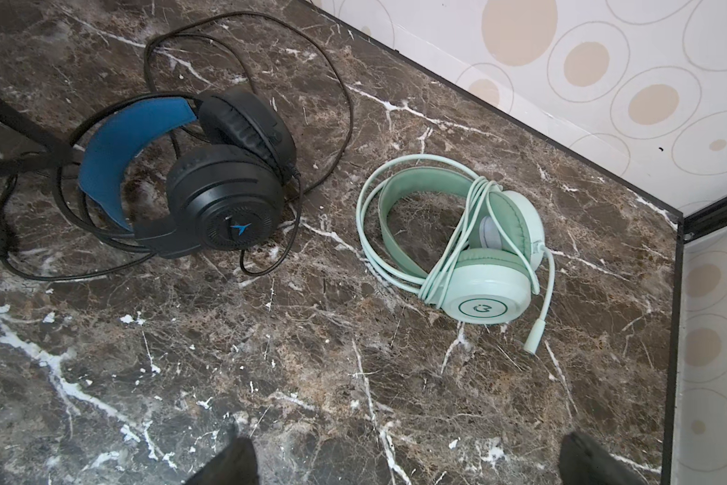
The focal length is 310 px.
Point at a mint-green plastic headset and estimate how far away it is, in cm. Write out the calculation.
Location: (481, 281)
Edges: (431, 304), (494, 181)
Span in the image = √((494 - 431)² + (304 - 181)²) = 138 px
Actual span ≈ 14.8 cm
Depth = focal length × actual span / span in the image = 310 × 14.8 / 138 = 33.2 cm
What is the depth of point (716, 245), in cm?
51.6
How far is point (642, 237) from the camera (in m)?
0.488
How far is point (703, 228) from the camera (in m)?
0.534
